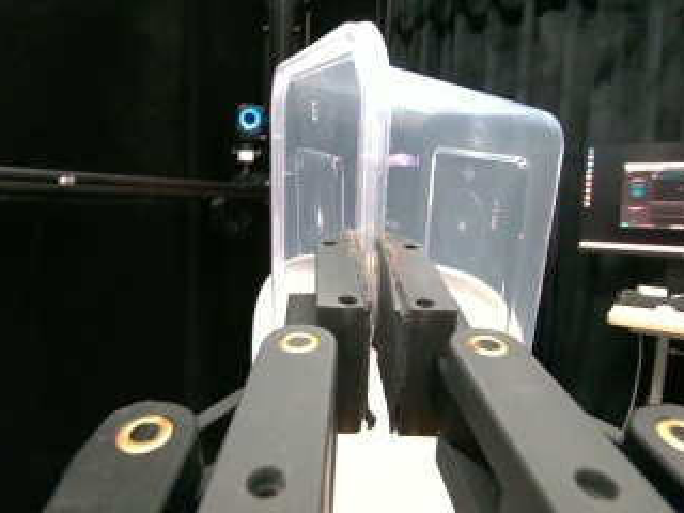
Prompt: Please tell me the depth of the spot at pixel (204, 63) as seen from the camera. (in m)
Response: 1.243 m

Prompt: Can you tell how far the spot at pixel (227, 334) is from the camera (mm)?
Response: 1398 mm

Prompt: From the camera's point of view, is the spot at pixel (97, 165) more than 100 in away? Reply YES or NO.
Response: NO

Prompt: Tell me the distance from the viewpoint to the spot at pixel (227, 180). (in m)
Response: 1.349 m

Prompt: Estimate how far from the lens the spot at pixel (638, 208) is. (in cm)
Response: 155.2 cm

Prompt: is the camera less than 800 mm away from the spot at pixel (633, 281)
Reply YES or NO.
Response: NO

